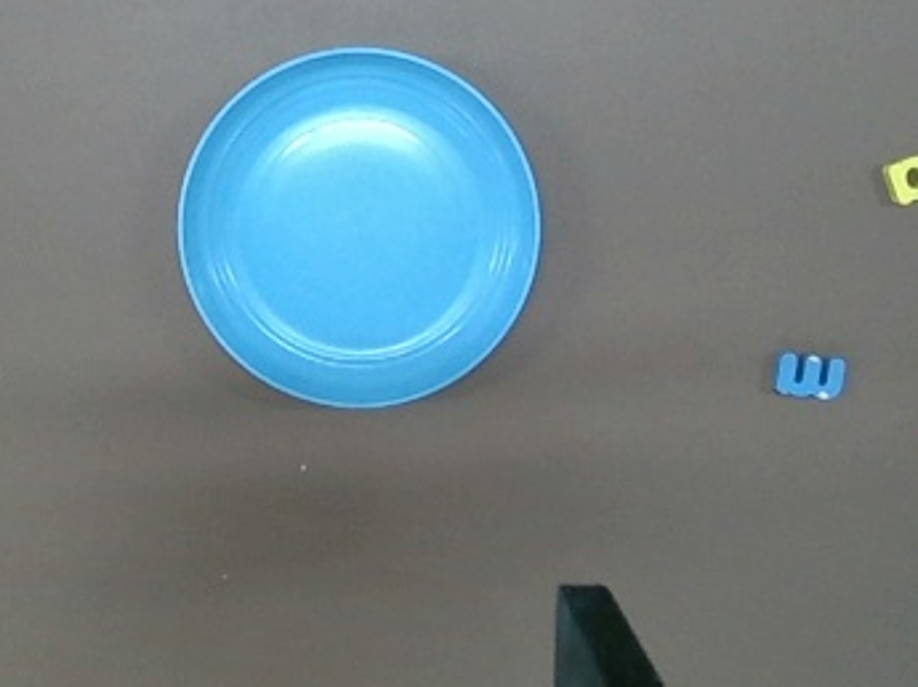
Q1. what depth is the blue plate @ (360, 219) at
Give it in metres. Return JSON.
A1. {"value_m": 0.582}

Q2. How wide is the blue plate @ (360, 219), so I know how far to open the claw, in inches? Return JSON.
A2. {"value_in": 7.7}

